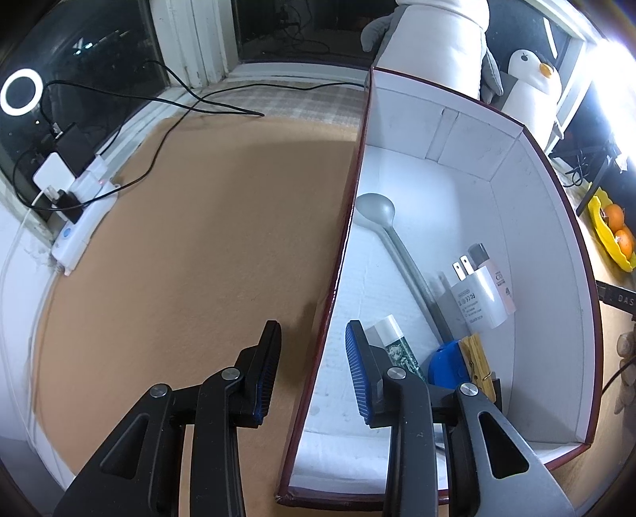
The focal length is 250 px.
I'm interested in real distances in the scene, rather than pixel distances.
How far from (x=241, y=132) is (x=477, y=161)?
1.006 feet

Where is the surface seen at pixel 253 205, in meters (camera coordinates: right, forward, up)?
(-0.057, 0.222, 0.056)

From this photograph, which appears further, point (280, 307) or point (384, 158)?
point (384, 158)

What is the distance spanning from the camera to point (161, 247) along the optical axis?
7.94 inches

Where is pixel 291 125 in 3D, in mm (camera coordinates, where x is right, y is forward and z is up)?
(-29, 286, 185)

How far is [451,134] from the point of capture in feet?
0.716

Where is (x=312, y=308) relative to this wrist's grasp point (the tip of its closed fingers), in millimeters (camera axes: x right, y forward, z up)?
(-1, 50, 2)

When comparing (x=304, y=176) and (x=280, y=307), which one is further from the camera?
(x=304, y=176)

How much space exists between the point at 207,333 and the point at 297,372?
0.074 metres

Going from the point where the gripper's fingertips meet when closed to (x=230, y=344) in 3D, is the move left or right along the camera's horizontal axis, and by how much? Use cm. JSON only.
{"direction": "left", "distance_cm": 6.1}

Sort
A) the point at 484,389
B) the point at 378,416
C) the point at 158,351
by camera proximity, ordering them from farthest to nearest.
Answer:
the point at 158,351 → the point at 484,389 → the point at 378,416

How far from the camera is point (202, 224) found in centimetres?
21.3

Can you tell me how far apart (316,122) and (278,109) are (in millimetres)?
71

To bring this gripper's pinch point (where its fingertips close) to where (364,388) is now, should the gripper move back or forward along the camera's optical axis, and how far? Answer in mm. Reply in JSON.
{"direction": "back", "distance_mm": 54}

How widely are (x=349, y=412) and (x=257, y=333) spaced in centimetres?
8.8

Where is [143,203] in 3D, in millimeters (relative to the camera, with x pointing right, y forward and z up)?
(-197, 227, 71)

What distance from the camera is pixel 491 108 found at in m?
0.167

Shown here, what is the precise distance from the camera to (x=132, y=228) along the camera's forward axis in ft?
0.696

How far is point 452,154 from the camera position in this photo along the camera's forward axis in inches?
9.51

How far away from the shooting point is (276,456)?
0.131m

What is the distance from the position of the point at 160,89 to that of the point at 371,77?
42.7 cm

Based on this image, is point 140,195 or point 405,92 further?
point 140,195

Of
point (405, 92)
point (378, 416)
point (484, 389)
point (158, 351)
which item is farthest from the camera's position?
point (405, 92)

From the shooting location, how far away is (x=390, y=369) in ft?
0.261

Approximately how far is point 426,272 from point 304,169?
0.159m

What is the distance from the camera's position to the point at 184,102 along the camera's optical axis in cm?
33.5

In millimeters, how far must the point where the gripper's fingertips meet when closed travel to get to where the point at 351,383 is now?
59
